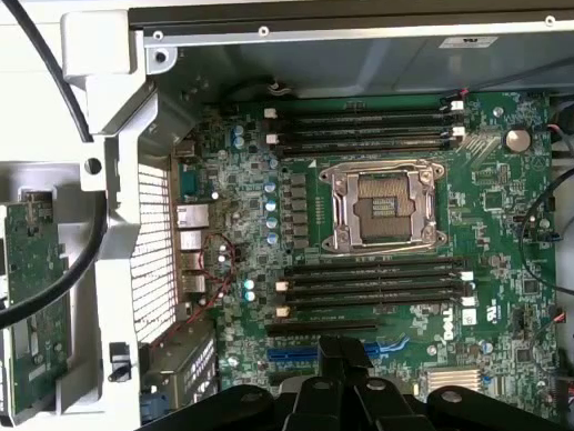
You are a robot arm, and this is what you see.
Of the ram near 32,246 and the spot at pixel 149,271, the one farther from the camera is the ram near 32,246.
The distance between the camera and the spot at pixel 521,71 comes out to 29.9 centimeters.
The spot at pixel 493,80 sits 32.1 centimeters from the camera.
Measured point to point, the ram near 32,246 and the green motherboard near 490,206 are 35.6 centimeters apart.
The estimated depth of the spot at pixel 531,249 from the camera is 35.0 centimeters.
